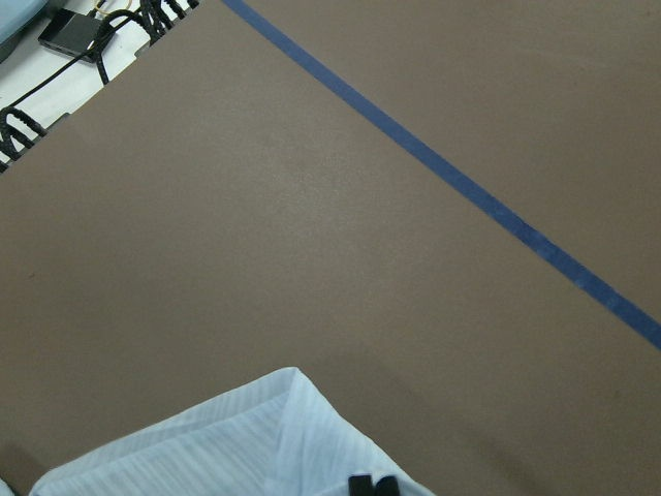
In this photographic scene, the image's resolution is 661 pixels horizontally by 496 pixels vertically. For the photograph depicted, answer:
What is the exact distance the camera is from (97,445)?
0.249 metres

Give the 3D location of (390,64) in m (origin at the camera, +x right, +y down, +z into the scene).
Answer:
(0.037, -0.114, 0.299)

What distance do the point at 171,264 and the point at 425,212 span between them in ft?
0.484

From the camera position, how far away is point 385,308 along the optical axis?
0.248 meters

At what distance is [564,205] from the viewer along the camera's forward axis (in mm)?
250

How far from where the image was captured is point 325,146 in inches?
11.29

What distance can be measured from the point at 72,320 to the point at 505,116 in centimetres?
27.5

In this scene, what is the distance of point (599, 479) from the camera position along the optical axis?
20.7 centimetres

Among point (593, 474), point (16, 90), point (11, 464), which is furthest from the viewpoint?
point (16, 90)

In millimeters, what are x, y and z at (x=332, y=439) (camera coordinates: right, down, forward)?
(0, 83, 206)

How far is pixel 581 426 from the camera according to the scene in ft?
0.706

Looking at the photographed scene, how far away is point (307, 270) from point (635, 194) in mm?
176

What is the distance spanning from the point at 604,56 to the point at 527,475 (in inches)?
9.16

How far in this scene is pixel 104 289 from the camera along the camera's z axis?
0.279 m

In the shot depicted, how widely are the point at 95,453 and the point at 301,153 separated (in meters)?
0.198

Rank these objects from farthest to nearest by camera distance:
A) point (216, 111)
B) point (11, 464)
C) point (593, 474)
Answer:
point (216, 111) → point (11, 464) → point (593, 474)

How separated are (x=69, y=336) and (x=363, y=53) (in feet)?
0.807

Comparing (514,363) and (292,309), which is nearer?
(514,363)

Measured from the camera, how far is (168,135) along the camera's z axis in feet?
1.014

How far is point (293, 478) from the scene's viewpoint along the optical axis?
8.12 inches

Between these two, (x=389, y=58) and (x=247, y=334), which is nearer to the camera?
(x=247, y=334)

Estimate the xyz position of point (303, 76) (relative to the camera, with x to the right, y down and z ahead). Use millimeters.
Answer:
(-18, -109, 307)

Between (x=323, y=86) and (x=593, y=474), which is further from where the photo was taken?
(x=323, y=86)
